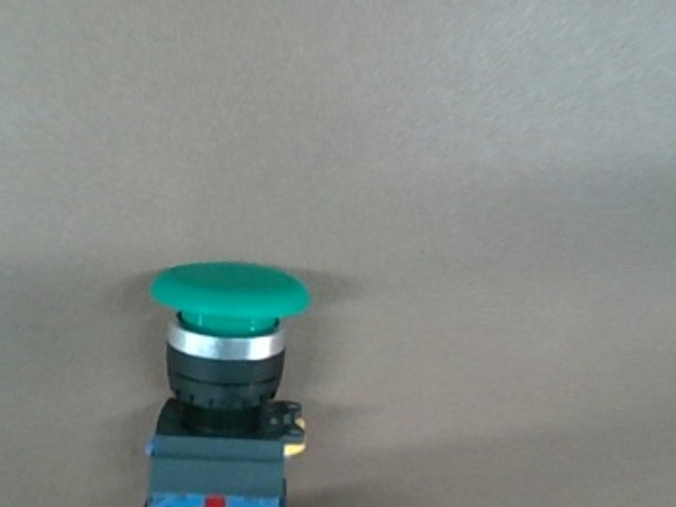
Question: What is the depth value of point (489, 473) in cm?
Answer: 22 cm

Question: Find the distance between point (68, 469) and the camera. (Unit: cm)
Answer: 21 cm

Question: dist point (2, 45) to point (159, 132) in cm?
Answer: 4 cm

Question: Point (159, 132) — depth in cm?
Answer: 20 cm

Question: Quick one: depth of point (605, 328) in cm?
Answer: 22 cm

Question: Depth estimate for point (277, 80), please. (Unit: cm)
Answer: 20 cm

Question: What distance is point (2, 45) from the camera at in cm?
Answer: 19 cm

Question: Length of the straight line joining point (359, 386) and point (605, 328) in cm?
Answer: 7 cm

